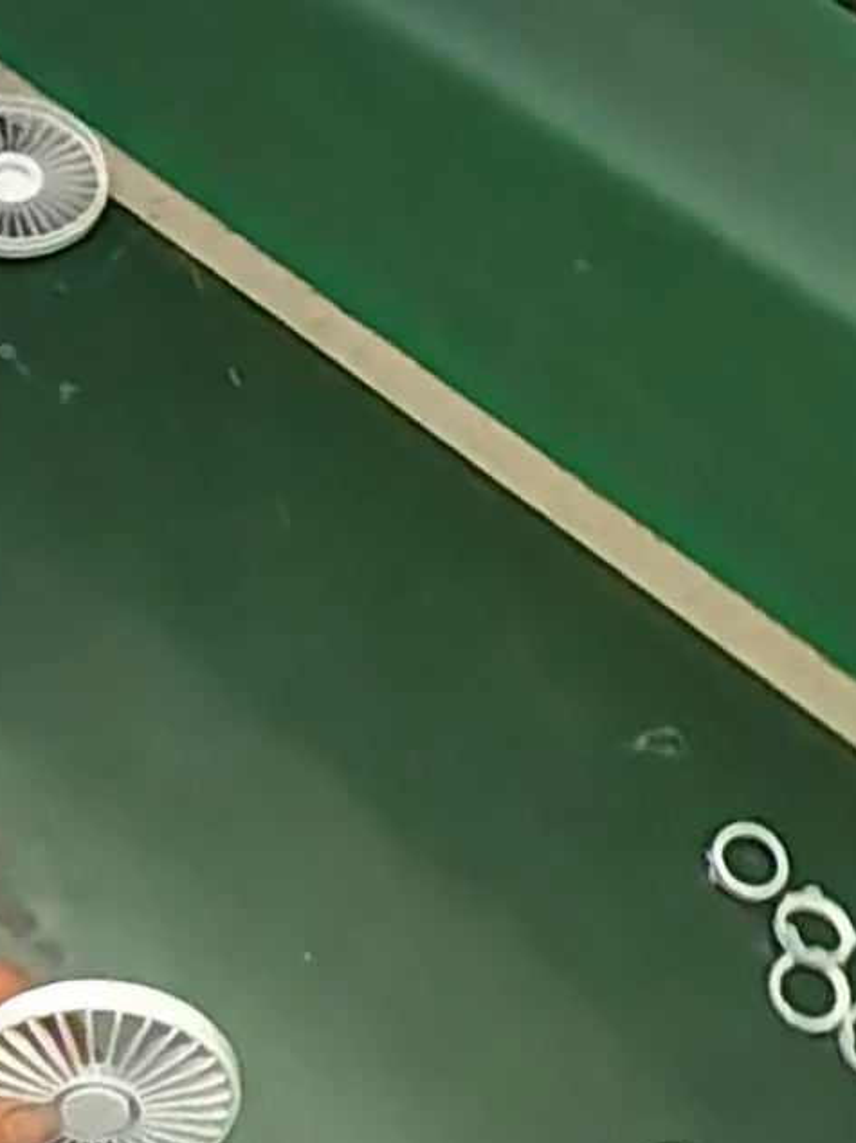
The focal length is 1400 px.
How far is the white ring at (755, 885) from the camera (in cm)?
53.1
